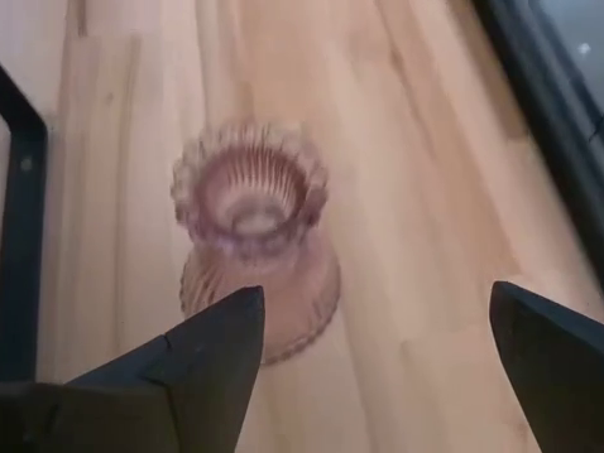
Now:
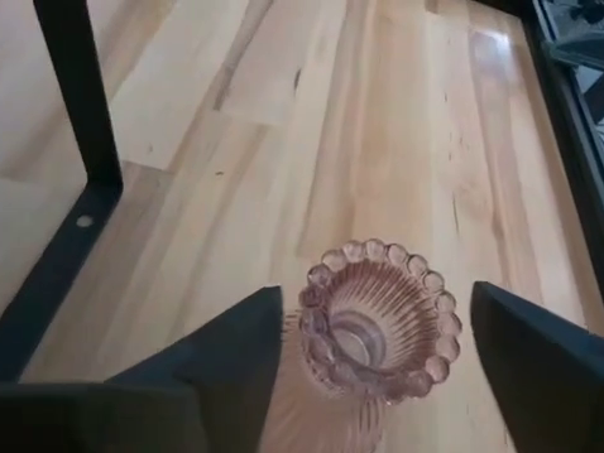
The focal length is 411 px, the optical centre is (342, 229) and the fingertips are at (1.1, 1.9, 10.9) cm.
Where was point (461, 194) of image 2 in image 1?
[354, 42]
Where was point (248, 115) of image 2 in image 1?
[116, 30]
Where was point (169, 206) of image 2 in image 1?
[72, 142]
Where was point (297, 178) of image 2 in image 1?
[185, 68]
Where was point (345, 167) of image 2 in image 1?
[230, 47]
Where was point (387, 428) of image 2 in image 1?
[333, 242]
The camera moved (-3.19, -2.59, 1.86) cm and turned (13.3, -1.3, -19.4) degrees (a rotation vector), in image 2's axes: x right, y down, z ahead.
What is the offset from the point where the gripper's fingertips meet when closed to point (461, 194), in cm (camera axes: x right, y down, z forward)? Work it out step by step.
In image 1: (354, 42)
Lens distortion: small
Without the rotation = (354, 42) rotated by (-13.3, 1.3, 19.4) degrees = (404, 161)
Disparity in x = 404 - 461 = -57 px
Pixels from centre = 404 - 342 = 62 px
Depth = (focal length * move right - pixels from centre * move ahead) / disparity = (411 * (-3.19) - 62 * 1.86) / (-57) = (-1311.09 - 115.32) / (-57) = -1426.41 / (-57) = 25.0 cm
Right of the camera = (x - centre x) * depth / focal length = (461 - 342) * 25.0 / 411 = 7.2 cm
Down from the camera = (y - centre y) * depth / focal length = (194 - 229) * 25.0 / 411 = -2.1 cm
Offset = (right, down, depth) - fingertips = (7.2, -2.1, 25.0) - (1.1, 1.9, 10.9) = (6.1, -4.0, 14.1) cm
Would the fingertips close on that exact spot? no
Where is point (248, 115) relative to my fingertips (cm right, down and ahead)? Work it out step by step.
In image 1: (116, 30)
Lens distortion: small
Without the rotation = (116, 30) rotated by (-13.3, 1.3, 19.4) degrees = (204, 84)
Disparity in x = 204 - 248 = -44 px
Pixels from centre = 204 - 342 = -138 px
Depth = (focal length * move right - pixels from centre * move ahead) / disparity = (411 * (-3.19) - (-138) * 1.86) / (-44) = (-1311.09 - (-256.68)) / (-44) = -1054.41 / (-44) = 24.0 cm
Right of the camera = (x - centre x) * depth / focal length = (248 - 342) * 24.0 / 411 = -5.5 cm
Down from the camera = (y - centre y) * depth / focal length = (115 - 229) * 24.0 / 411 = -6.7 cm
Offset = (right, down, depth) - fingertips = (-5.5, -6.7, 24.0) - (1.1, 1.9, 10.9) = (-6.6, -8.6, 13.1) cm
Would the fingertips close on that exact spot? no
